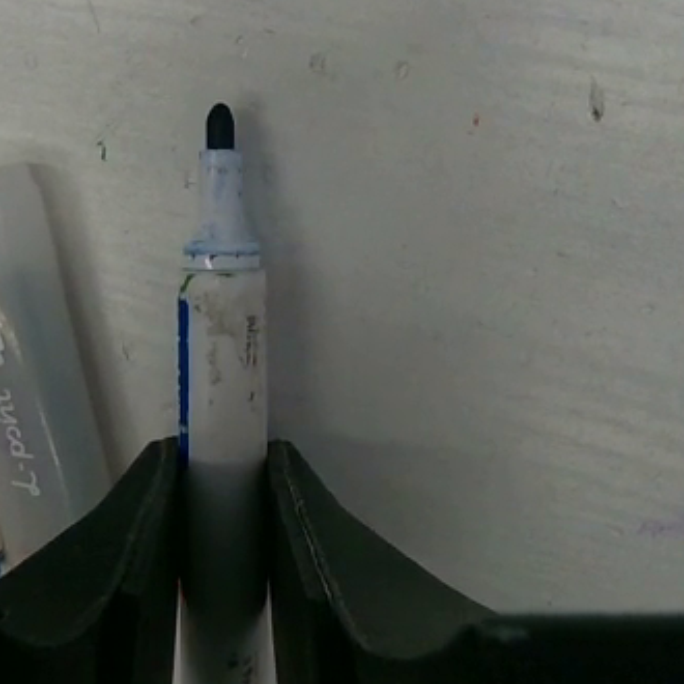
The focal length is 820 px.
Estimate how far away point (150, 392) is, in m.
0.154
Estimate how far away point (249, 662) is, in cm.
13.1
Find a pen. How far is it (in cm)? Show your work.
Pixel: (220, 303)
Edge pixels: (179, 440), (266, 440)
Size in the image = 266 − 179 = 87 px
Actual size ≈ 1.4 cm
Distance = focal length × actual size / size in the image = 820 × 1.4 / 87 = 13.2 cm
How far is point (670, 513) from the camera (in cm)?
13.9
